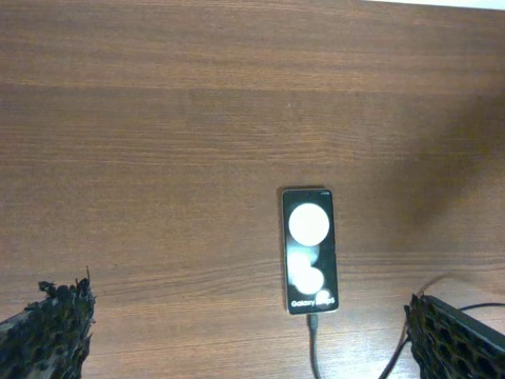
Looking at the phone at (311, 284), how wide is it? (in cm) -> 7.0 cm.
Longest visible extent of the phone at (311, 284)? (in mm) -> 164 mm.
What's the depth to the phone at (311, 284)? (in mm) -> 456 mm.
